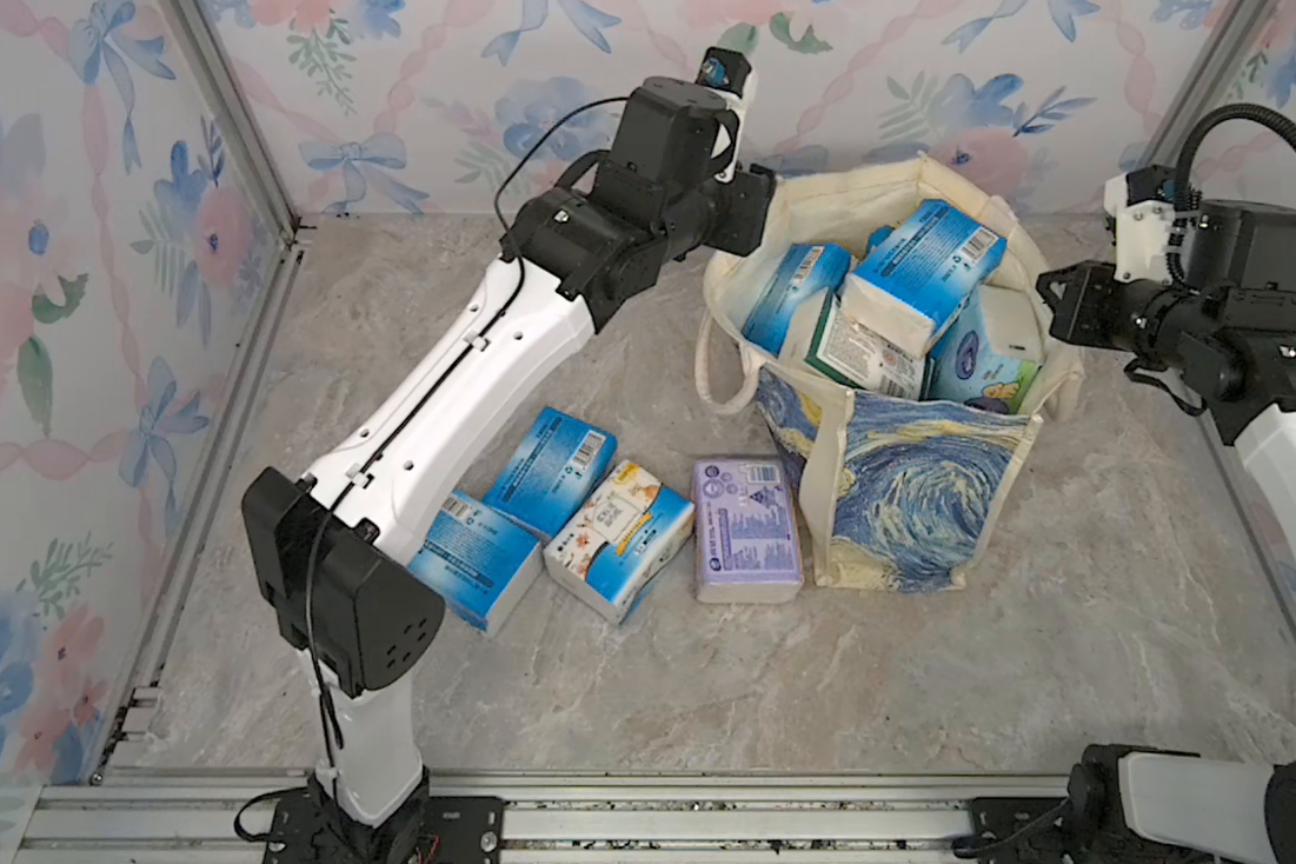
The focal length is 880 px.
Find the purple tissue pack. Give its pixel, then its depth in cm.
(744, 496), 91.1 cm
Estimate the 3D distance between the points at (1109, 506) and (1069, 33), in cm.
55.4
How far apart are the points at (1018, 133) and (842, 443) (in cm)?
62.8
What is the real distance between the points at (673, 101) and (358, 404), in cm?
66.6
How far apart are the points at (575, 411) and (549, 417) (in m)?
0.092
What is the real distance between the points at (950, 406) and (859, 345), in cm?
14.1
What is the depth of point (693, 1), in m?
1.020
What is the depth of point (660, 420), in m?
1.038
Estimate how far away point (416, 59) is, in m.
1.074
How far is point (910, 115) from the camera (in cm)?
114.7
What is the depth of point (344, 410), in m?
1.041
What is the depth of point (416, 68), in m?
1.087
